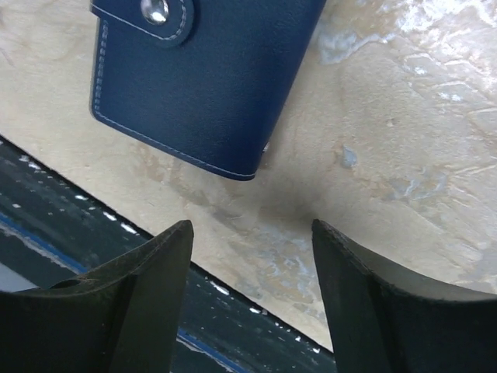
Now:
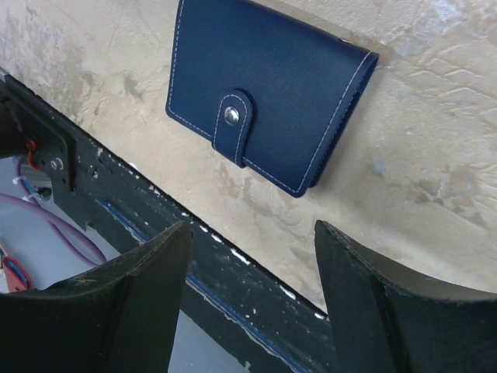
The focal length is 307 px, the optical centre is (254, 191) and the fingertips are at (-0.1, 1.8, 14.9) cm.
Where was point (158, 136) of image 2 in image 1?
[35, 86]
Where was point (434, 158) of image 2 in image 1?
[411, 155]
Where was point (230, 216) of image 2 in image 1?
[149, 202]
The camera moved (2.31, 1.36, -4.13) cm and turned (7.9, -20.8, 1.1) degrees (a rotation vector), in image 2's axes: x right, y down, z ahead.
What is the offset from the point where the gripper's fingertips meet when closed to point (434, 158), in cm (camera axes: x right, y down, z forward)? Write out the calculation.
In image 1: (411, 155)
Lens distortion: small
Without the rotation = (411, 155) rotated by (-7.9, 20.8, -1.1) degrees = (590, 188)
Shift in x = 590 - 434 = 156 px
Pixels from centre = 590 - 254 = 336 px
Depth = (focal length * move right - pixels from centre * move ahead) / shift = (307 * 2.31 - 336 * (-4.13)) / 156 = (709.17 - (-1387.68)) / 156 = 2096.85 / 156 = 13.4 cm
Right of the camera = (x - centre x) * depth / focal length = (434 - 254) * 13.4 / 307 = 7.9 cm
Down from the camera = (y - centre y) * depth / focal length = (158 - 191) * 13.4 / 307 = -1.4 cm
From the fingertips = (right, down, depth) - fingertips = (7.9, -1.4, 13.4) - (-0.1, 1.8, 14.9) = (8.0, -3.2, -1.5) cm
If I closed now, would that point be between the fingertips? no
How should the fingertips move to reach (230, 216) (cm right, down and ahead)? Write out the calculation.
In image 1: (149, 202)
Lens distortion: small
Without the rotation = (149, 202) rotated by (-7.9, 20.8, -1.1) degrees = (264, 244)
Shift in x = 264 - 230 = 34 px
Pixels from centre = 264 - 254 = 10 px
Depth = (focal length * move right - pixels from centre * move ahead) / shift = (307 * 2.31 - 10 * (-4.13)) / 34 = (709.17 - (-41.3)) / 34 = 750.47 / 34 = 22.1 cm
Right of the camera = (x - centre x) * depth / focal length = (230 - 254) * 22.1 / 307 = -1.7 cm
Down from the camera = (y - centre y) * depth / focal length = (216 - 191) * 22.1 / 307 = 1.8 cm
From the fingertips = (right, down, depth) - fingertips = (-1.7, 1.8, 22.1) - (-0.1, 1.8, 14.9) = (-1.6, 0.0, 7.2) cm
If I closed now, would that point be between the fingertips? no
